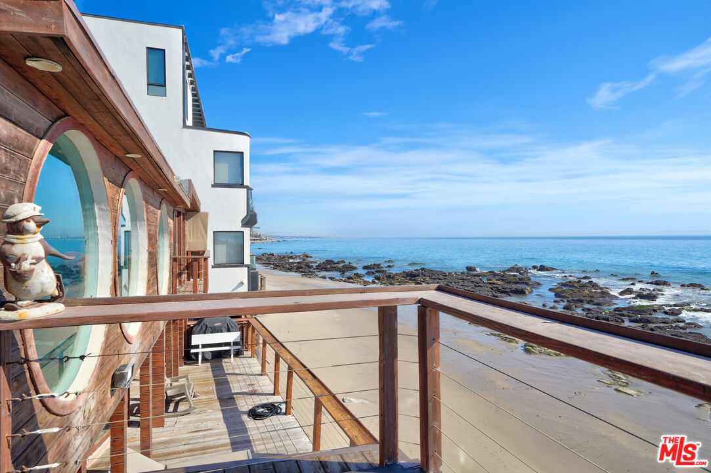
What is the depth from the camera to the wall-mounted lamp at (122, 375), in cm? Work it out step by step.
Opposite edges: (123, 363), (123, 388)
Real size across the line of sight ≈ 23.6 cm
Apparent size = 388 - 363 = 25 px
Focal length ≈ 370 px
Distance from the camera = focal length · real size / apparent size = 370 · 23.6 / 25 = 349.3 cm
